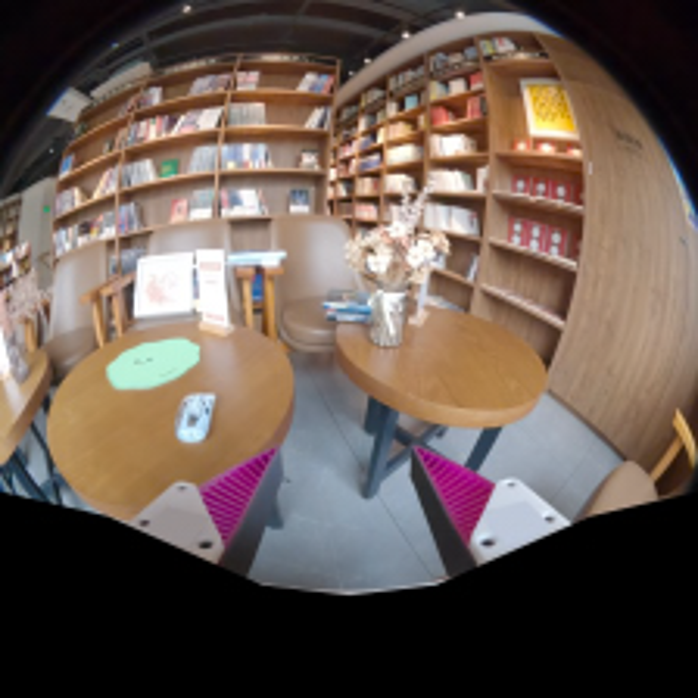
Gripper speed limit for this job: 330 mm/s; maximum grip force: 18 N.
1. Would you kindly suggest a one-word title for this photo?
Bookshop
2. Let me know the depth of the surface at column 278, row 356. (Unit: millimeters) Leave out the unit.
573
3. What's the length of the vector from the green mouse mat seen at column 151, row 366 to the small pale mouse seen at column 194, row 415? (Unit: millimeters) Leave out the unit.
235
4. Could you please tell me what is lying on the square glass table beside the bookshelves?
The tables are round and wooden, not square glass.
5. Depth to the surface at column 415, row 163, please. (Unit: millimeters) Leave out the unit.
2311
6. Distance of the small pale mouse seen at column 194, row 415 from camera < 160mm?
nope
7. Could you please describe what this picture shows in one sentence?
A gripper reaches toward round wooden tables in a cosy reading area, with a green mat and a pale mouse on one table, a vase of dried flowers on another, and tall bookshelves behind.
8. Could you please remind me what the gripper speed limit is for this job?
The gripper speed limit for this job is 330 mm/s.
